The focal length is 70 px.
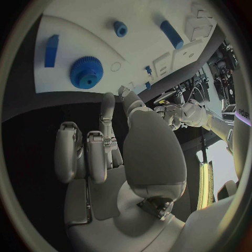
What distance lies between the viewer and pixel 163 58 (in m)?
0.140

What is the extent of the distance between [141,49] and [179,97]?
1.667 metres

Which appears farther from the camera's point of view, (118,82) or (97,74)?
(118,82)

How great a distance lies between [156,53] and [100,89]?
0.171m

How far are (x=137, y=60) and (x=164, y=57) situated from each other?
3.33 inches

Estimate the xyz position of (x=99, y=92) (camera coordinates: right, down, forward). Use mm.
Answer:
(-75, -83, 199)

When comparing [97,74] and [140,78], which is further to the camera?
[140,78]

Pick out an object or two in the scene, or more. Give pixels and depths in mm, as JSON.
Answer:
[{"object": "blue gear", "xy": [86, 71], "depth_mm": 93}]

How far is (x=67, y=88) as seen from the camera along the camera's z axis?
4.47 inches

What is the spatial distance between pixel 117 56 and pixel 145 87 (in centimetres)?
24.9

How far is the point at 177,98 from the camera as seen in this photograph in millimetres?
1262

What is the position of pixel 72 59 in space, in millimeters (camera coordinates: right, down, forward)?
(-78, -80, 71)

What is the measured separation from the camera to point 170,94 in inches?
50.97

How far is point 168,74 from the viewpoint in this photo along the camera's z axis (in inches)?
9.88

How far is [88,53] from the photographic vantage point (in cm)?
7.8

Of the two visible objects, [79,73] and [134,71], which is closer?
[79,73]

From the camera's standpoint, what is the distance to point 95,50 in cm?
7.9

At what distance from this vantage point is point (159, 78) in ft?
0.851
